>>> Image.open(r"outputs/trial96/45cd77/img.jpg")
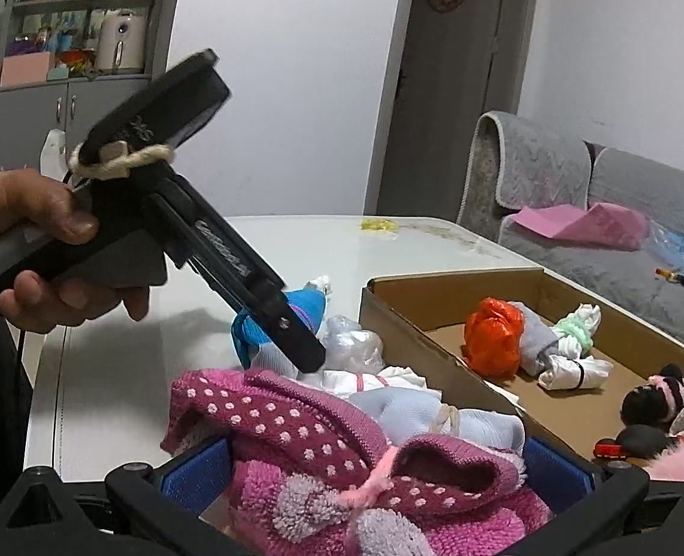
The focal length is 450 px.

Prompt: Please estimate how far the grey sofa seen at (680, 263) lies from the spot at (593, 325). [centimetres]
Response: About 115.2 cm apart.

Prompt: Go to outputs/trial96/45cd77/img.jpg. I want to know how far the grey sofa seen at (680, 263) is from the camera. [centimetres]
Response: Approximately 112.2 cm.

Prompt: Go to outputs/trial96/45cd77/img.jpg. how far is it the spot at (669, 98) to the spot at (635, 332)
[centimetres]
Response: approx 166.9 cm

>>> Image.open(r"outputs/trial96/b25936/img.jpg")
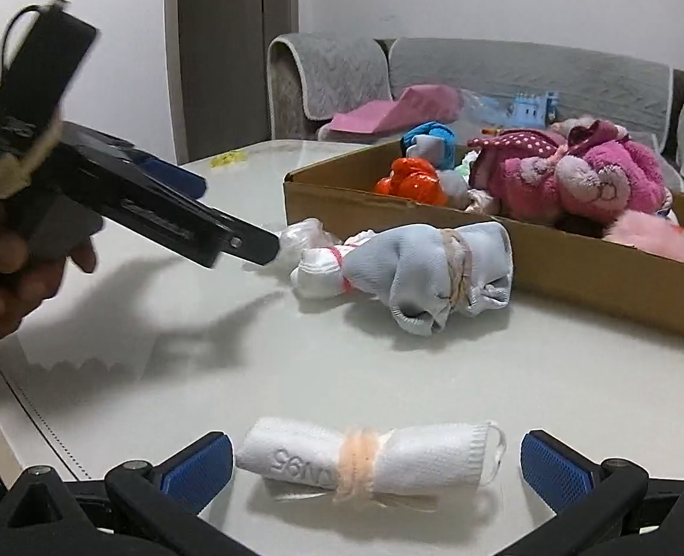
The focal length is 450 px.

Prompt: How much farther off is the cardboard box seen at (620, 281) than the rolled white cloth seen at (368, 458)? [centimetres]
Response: Around 8.5 cm, I think.

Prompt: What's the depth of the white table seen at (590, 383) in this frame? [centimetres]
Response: It's roughly 17.7 cm from the lens.

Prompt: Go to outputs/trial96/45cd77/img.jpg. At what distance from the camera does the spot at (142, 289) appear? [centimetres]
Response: The camera is 24.2 cm from the spot at (142, 289).

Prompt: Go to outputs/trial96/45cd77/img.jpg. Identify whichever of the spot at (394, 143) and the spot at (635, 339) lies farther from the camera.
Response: That's the spot at (394, 143).

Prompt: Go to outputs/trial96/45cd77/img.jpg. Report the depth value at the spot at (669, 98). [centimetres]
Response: Looks like 135.4 cm.

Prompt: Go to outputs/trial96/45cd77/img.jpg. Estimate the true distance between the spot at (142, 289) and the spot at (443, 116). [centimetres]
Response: I'd say 236.4 cm.

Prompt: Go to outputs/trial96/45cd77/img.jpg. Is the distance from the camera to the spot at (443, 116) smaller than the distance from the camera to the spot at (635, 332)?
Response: No

